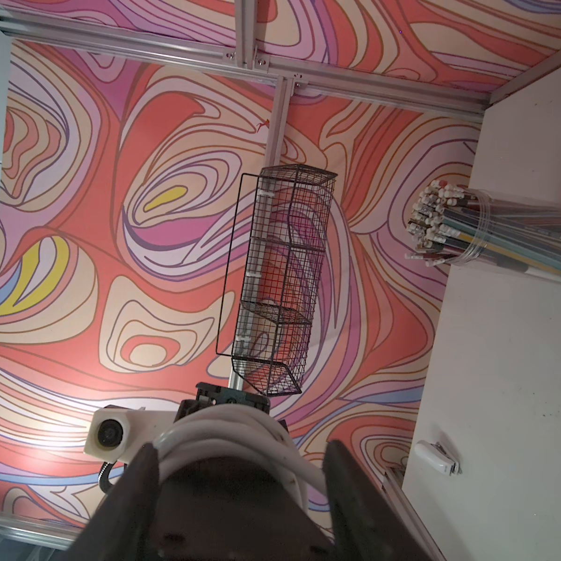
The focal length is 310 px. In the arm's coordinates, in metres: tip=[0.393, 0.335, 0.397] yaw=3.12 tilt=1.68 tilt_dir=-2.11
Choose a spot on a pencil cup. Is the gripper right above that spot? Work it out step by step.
Pencil cup: at (514, 243)
Where the gripper would land: right of the image
Error right in the image ≈ 0.168 m, ignoring height (the point only appears left of the landing spot because of the viewpoint)
Error up in the image ≈ 0.239 m
Image right, in the arm's axes = (cos(yaw), sin(yaw)) = (cos(3.12), sin(3.12)) = (-1.000, 0.022)
Image up, in the arm's axes = (-sin(yaw), cos(yaw)) = (-0.022, -1.000)
Move = error right * image right + error up * image up = 0.168 * (-1.000, 0.022) + 0.239 * (-0.022, -1.000) = (-0.173, -0.235) m
New position = tip + move = (0.393, 0.335) + (-0.173, -0.235) = (0.220, 0.100) m
Length of the move = sqrt((-0.173)^2 + (-0.235)^2) = 0.292 m
Lined up (within 0.02 m)? 0.292 >= 0.02, so no
